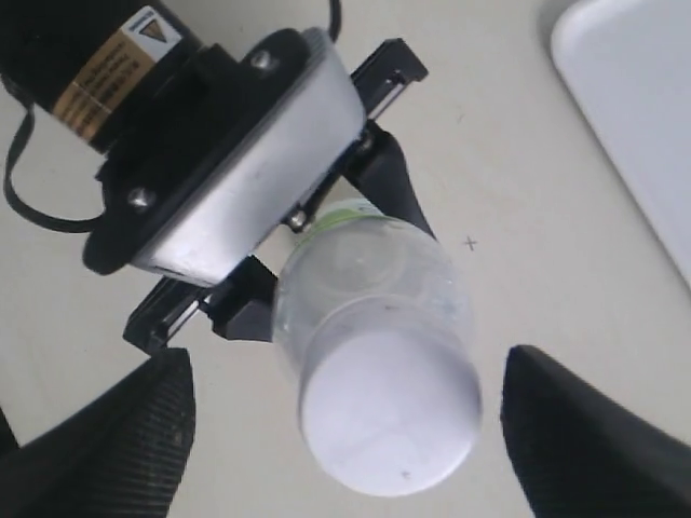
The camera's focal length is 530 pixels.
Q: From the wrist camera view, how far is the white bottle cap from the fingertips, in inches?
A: approx. 0.4 inches
